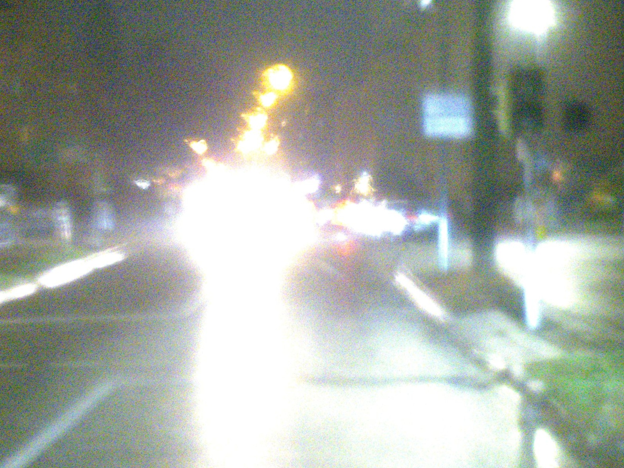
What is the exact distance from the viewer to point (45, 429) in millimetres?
8952

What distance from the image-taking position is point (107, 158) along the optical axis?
37442 mm

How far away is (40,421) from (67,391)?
4.64 ft

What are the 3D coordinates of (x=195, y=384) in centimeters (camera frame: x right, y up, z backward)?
(-98, -126, -1147)

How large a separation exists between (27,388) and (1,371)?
1739mm

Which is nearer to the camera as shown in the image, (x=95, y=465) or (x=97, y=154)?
(x=95, y=465)

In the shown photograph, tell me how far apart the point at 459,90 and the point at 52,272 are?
8.84m

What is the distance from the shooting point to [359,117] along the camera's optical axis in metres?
25.3

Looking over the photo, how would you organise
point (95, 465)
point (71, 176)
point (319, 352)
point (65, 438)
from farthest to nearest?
point (71, 176), point (319, 352), point (65, 438), point (95, 465)

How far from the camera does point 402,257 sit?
25344mm

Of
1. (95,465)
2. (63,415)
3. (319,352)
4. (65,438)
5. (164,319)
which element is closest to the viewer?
(95,465)

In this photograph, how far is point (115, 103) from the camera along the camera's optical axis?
76.3 m

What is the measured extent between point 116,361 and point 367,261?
1282 cm

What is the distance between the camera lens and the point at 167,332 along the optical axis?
15193mm

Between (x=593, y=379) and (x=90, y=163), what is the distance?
28564mm

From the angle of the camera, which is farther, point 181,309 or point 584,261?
point 584,261

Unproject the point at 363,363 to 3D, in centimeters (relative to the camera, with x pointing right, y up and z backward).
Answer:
(49, -121, -1282)

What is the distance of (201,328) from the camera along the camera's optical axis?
16.3m

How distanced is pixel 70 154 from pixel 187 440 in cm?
2965

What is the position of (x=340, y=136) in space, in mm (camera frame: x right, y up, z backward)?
(523, 1799, -25241)

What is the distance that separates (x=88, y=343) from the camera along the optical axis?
47.9 feet

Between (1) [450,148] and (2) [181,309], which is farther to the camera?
(1) [450,148]

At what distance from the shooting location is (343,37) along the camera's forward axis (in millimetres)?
25040
